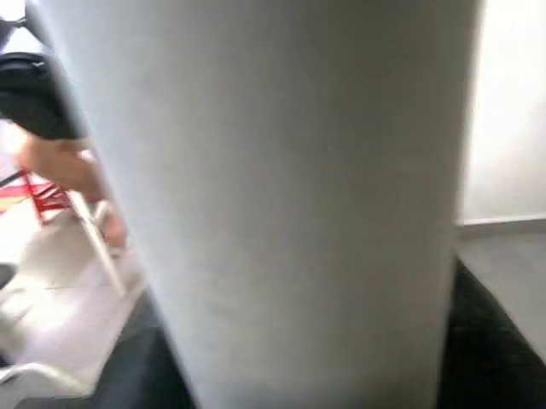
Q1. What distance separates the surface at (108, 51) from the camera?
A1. about 4.3cm

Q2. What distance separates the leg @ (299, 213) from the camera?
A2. about 4.9cm

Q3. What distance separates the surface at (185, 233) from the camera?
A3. about 5.3cm

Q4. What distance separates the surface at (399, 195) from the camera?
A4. about 4.9cm

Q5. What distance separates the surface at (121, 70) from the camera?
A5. about 4.4cm

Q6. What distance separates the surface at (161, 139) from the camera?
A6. about 4.7cm

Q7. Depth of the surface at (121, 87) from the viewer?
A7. about 4.5cm

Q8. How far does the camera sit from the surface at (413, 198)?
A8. about 4.9cm

